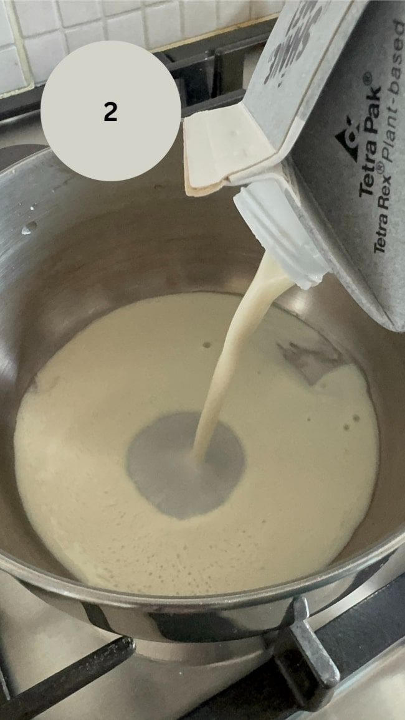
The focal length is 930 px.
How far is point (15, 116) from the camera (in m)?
0.35
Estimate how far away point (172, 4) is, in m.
0.36
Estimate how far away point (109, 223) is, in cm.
35.9
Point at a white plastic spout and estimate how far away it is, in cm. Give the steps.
Position in the image: (281, 232)
Endpoints: (248, 185), (317, 284)
Size in pixels = √((317 - 248)² + (284 - 185)²) = 121 px
True size ≈ 3.4 cm
Distance from the camera = focal length × true size / size in pixels = 930 × 3.4 / 121 = 26.1 cm
